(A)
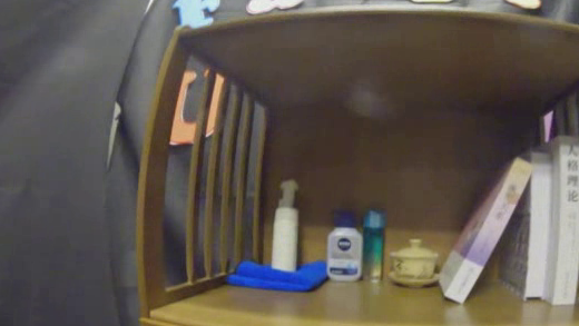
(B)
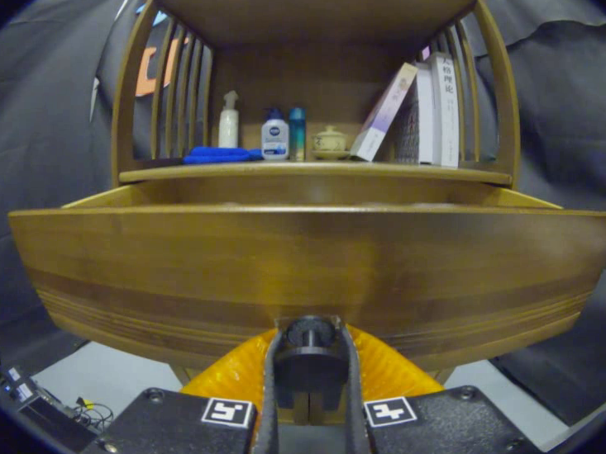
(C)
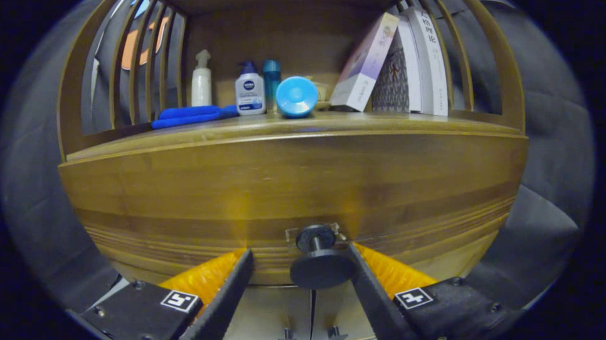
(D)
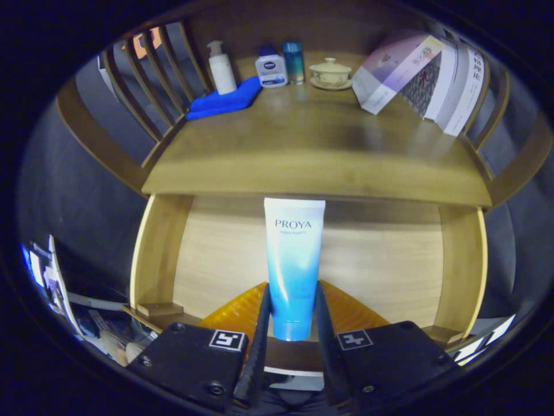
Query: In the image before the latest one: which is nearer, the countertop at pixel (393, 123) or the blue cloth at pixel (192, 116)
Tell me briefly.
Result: The countertop is the nearer one.
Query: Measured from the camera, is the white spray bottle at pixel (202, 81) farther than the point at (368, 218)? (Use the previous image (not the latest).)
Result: Yes
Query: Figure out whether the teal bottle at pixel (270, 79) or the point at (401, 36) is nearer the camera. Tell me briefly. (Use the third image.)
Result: The point at (401, 36) is closer to the camera.
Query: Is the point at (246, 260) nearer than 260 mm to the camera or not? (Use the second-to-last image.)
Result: Yes
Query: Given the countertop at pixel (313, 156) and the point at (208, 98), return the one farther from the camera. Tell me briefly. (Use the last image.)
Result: The point at (208, 98) is more distant.
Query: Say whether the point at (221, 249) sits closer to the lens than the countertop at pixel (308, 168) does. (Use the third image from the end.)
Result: Yes
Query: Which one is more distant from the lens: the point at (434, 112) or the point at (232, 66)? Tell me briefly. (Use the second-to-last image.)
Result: That would be the point at (232, 66).
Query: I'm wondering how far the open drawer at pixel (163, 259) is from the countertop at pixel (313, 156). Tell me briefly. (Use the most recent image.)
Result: Approximately 296 mm.
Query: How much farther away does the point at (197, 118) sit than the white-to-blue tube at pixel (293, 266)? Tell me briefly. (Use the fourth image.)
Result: Around 200 mm, I think.
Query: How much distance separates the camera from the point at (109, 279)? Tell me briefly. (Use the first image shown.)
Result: Close to 1100 mm.
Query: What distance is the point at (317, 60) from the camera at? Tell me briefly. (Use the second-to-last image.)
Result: 400 mm, roughly.
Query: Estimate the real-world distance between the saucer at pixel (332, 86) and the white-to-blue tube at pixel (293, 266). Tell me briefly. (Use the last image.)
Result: roughly 369 mm
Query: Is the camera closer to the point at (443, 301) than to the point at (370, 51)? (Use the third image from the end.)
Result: Yes
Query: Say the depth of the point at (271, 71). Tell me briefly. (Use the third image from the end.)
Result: 546 mm, roughly.
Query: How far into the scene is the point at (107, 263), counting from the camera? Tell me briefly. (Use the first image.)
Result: The point at (107, 263) sits about 1108 mm away.
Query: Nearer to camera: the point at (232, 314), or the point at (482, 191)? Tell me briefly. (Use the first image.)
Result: Pretty sure it's the point at (232, 314).
